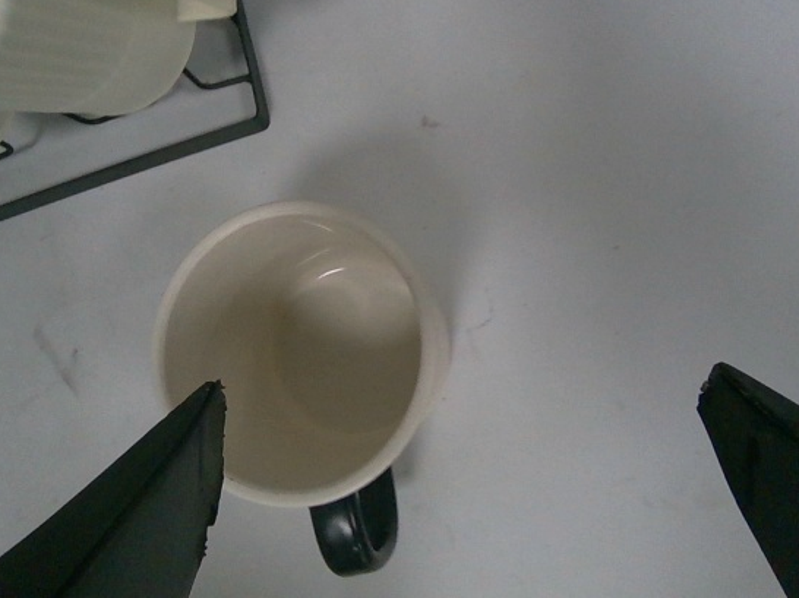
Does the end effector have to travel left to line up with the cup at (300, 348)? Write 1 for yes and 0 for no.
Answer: 1
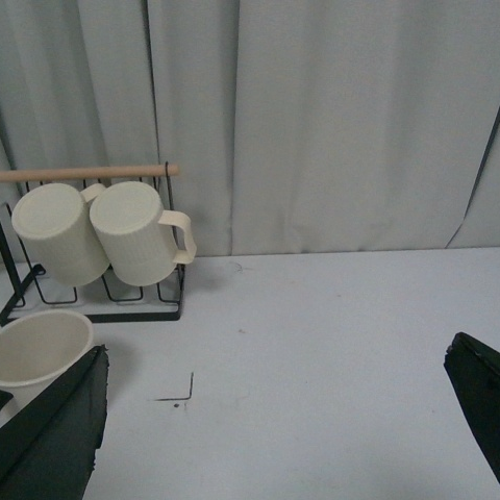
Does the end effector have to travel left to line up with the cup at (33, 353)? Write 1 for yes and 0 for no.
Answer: 1
